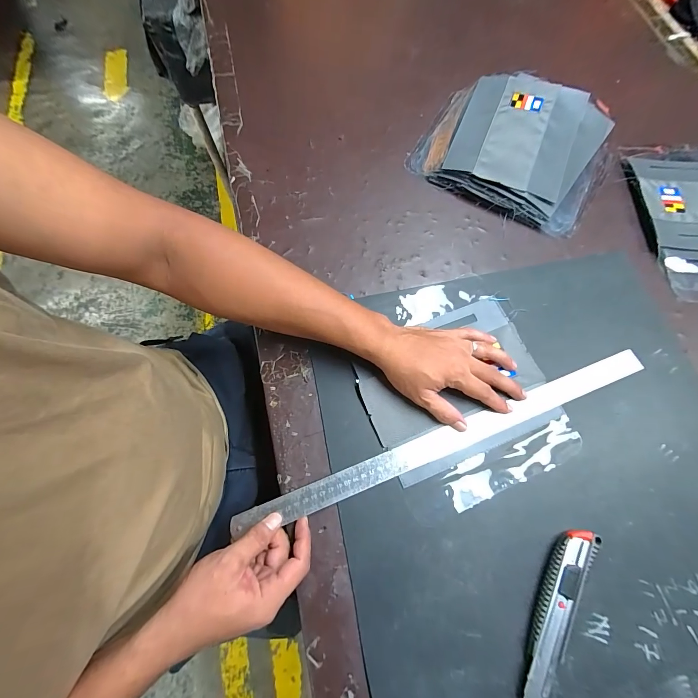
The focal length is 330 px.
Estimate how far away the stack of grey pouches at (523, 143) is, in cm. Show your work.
Edge pixels: (443, 109), (600, 178)
Real size ≈ 27.3 cm
Size in pixels = sqrt((600 - 443)^2 + (178 - 109)^2) = 171 px
Depth = focal length * real size / size in pixels = 330 * 27.3 / 171 = 52.7 cm
